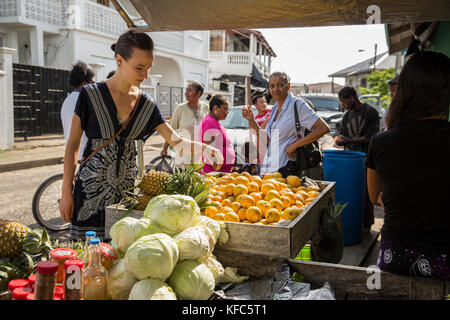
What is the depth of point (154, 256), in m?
1.565
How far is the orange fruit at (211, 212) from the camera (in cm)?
243.4
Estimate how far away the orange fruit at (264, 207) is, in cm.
259.8
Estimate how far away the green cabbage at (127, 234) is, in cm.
181.3
